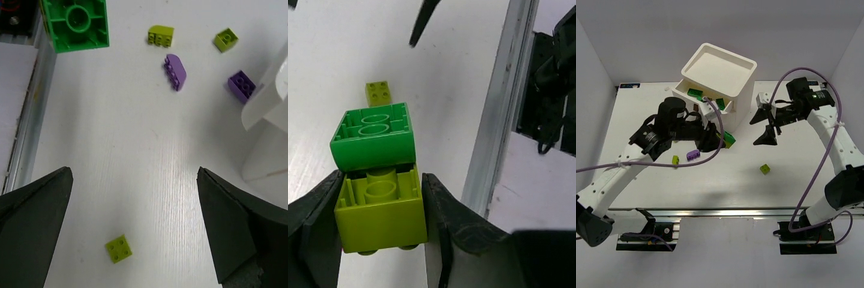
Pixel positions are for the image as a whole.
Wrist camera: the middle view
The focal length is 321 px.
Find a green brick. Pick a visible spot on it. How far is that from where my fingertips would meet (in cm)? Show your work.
Where the fingertips would meet: at (384, 179), depth ≈ 14.9 cm
Green brick: at (372, 139), depth ≈ 12.3 cm
Ahead = object depth − fingertip depth = 12.3 − 14.9 = -2.6 cm
Right of the fingertips ≈ -0.4 cm
Down from the fingertips ≈ -1.8 cm
Straight-line distance = √(ahead² + right² + down²) = √((-2.6)² + (-0.4)² + (-1.8)²) = 3.2 cm
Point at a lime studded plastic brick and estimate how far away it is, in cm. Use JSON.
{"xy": [381, 218], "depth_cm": 11.5}
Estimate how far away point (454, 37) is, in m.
0.540
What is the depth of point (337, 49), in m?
0.494
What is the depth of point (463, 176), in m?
0.466
